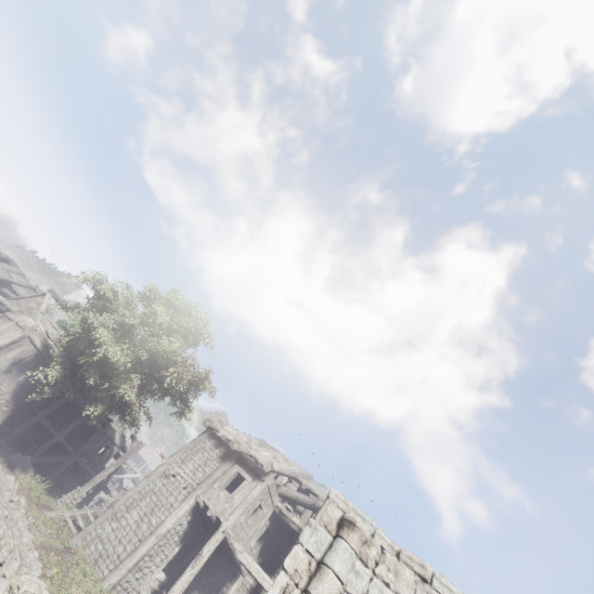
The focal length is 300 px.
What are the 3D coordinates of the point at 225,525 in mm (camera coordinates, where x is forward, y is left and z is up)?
(13289, 3177, -10237)

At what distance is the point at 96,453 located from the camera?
87.5 ft

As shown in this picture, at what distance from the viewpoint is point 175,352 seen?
17609mm

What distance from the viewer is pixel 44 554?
10.7 m

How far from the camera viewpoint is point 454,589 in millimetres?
6516

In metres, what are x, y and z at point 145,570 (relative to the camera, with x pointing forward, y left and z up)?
(12.99, 6.64, -11.96)

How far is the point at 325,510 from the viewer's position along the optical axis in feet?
25.6

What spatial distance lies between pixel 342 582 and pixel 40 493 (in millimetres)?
18351

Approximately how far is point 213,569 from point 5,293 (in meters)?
32.2

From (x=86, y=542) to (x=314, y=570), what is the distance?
40.9ft

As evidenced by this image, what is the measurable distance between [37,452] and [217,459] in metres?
14.7

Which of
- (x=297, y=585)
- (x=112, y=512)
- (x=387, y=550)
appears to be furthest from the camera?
(x=112, y=512)

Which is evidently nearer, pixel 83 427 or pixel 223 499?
pixel 223 499

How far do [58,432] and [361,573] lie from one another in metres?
27.0

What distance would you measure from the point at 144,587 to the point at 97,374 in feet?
31.4

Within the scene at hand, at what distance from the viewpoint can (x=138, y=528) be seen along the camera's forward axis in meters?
13.5

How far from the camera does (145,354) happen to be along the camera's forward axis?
18578 millimetres

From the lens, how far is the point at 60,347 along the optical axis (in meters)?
15.6

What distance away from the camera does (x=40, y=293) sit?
82.9 feet

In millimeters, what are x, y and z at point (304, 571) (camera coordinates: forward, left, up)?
(6805, -181, -6284)

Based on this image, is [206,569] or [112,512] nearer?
[112,512]

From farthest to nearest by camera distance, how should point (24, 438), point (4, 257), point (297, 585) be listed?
1. point (4, 257)
2. point (24, 438)
3. point (297, 585)

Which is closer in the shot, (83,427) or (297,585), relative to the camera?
(297,585)
